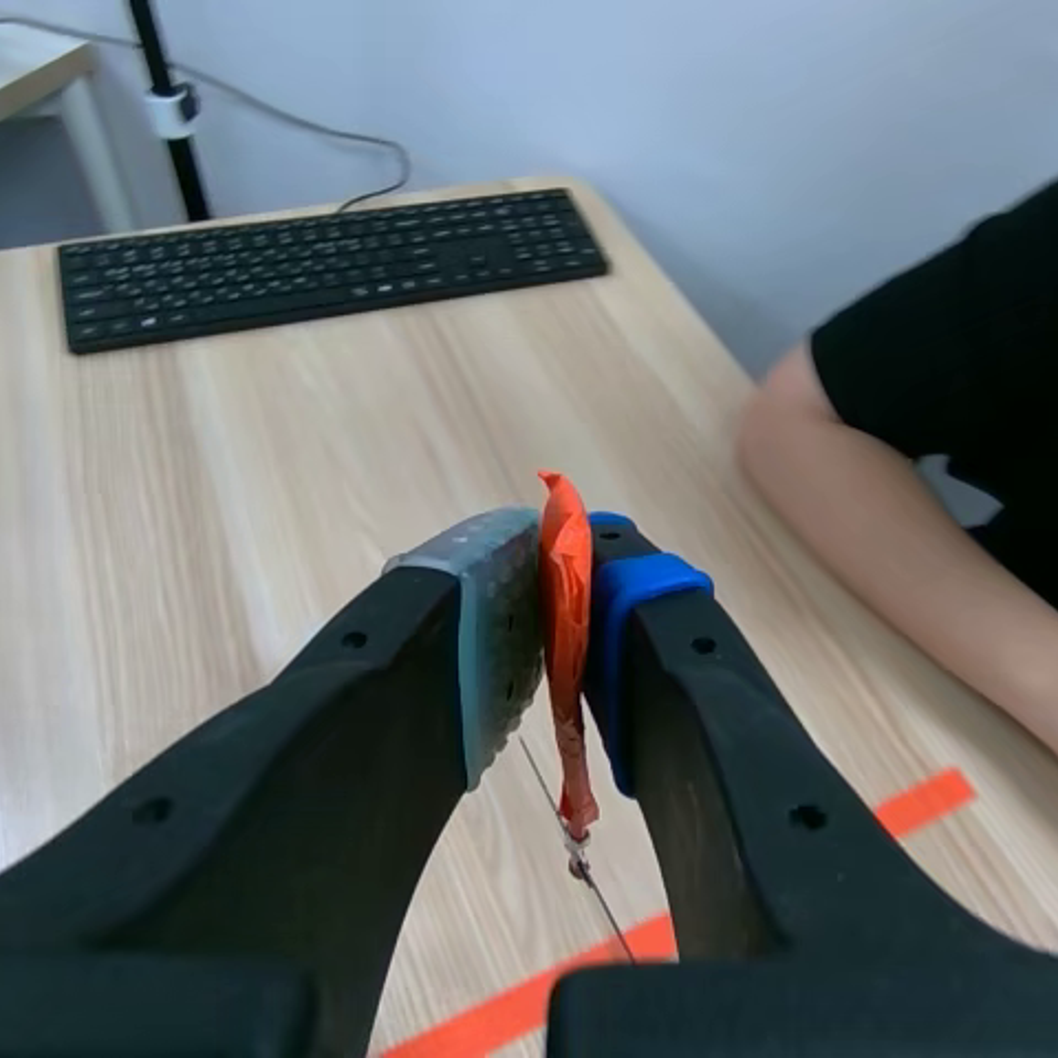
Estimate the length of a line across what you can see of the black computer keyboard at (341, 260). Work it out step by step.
Real size: about 41.4 cm
Opposite edges: (62, 301), (585, 226)
Apparent size = sqrt((585 - 62)^2 + (301 - 226)^2) = 528 px
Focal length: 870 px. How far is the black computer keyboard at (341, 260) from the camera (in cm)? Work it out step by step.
Distance from the camera = focal length * real size / apparent size = 870 * 41.4 / 528 = 68.2 cm
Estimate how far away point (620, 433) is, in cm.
63.4
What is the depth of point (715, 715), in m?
0.078
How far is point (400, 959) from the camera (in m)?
0.397
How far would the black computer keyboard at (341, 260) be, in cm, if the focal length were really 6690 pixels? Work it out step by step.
Distance from the camera = focal length * real size / apparent size = 6690 * 41.4 / 528 = 524.6 cm
